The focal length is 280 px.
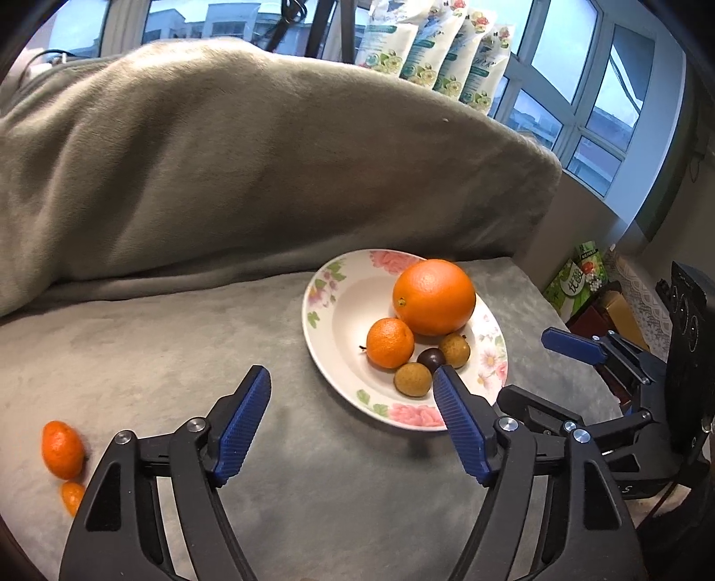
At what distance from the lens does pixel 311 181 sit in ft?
0.659

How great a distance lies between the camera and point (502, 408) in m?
0.133

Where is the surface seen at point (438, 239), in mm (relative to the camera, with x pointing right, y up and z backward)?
(103, 68, -311)

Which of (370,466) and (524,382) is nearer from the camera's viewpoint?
(370,466)

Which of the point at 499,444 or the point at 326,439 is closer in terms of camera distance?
the point at 499,444

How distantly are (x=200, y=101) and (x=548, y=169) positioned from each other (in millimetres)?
415

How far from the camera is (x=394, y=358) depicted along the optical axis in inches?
7.51

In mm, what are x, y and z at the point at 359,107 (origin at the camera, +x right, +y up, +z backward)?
(5, 141, -170)

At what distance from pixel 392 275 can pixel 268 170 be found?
5.97 inches

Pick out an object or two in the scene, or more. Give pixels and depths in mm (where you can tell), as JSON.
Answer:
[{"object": "oval mandarin", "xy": [63, 448]}, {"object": "smaller kumquat", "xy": [72, 497]}, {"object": "grey blanket", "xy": [179, 357], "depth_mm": 171}]

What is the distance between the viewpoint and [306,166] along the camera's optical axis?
18.8 cm

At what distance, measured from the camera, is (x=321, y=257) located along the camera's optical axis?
272mm

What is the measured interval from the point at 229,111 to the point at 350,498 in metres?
0.259

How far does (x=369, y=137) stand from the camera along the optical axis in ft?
0.628

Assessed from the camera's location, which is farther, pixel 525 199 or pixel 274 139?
pixel 525 199

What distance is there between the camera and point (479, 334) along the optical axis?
23.6cm

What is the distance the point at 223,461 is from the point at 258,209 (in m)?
0.182

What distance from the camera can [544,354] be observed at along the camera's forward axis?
0.264m
